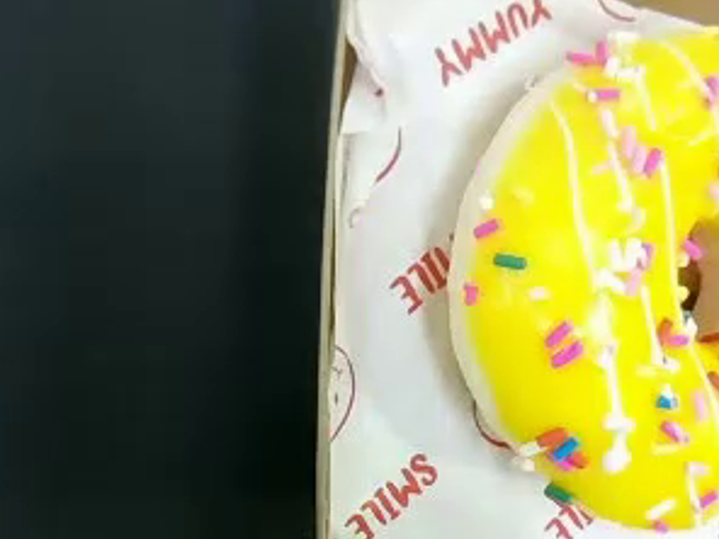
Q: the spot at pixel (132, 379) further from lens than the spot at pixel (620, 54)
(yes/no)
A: yes
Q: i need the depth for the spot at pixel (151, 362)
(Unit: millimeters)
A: around 204 millimetres
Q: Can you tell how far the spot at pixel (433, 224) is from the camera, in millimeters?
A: around 153 millimetres
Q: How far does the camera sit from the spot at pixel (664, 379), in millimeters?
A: around 138 millimetres
